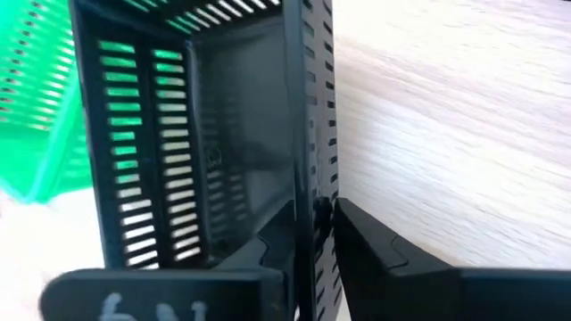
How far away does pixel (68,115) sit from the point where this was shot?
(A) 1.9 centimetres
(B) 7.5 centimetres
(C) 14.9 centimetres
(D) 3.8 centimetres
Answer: C
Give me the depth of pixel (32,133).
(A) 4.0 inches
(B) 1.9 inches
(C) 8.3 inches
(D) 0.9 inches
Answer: C
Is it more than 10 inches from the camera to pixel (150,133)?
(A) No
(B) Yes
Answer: A
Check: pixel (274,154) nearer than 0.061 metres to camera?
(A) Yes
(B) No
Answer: B
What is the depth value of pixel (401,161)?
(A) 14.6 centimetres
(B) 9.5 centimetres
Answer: A
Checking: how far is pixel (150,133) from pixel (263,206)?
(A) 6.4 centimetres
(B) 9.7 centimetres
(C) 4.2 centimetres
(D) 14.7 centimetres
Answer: A
